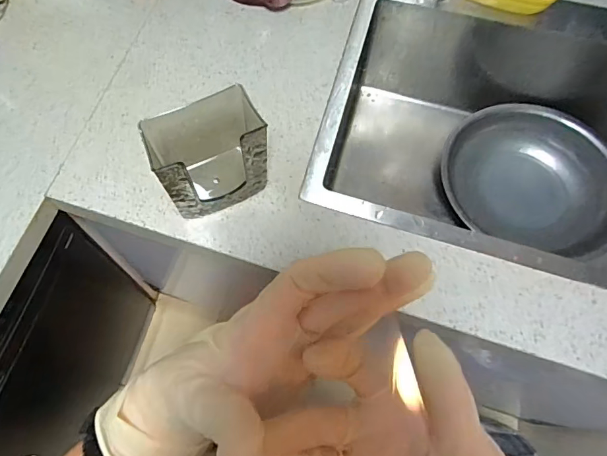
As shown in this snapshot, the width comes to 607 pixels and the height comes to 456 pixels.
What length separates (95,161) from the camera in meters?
0.566

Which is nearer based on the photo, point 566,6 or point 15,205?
point 15,205

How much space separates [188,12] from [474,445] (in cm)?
67.9

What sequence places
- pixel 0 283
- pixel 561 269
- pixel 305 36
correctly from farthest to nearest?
1. pixel 305 36
2. pixel 561 269
3. pixel 0 283

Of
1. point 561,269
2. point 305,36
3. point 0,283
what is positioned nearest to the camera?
point 0,283

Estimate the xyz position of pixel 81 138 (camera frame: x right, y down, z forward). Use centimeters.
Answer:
(-30.9, -12.4, 57.7)

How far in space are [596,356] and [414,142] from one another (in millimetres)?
457

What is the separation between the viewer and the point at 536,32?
751 millimetres

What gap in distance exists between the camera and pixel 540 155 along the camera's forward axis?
86.9 centimetres

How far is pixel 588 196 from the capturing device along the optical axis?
2.751 feet

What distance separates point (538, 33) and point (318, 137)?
423mm

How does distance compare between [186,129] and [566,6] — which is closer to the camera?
[186,129]

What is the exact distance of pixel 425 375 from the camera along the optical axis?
23.3 centimetres

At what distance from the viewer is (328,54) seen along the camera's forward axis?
2.183 ft

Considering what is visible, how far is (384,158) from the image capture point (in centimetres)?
87.2

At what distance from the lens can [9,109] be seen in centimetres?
58.4

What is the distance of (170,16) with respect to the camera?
668 mm

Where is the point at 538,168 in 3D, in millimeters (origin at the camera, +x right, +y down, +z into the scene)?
(411, -112, 865)

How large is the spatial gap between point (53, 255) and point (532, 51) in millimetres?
843

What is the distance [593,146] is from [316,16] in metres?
0.528

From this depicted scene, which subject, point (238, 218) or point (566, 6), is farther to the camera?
point (566, 6)

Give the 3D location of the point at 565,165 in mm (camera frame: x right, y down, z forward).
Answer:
(450, -116, 858)

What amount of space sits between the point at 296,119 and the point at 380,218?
0.574 feet
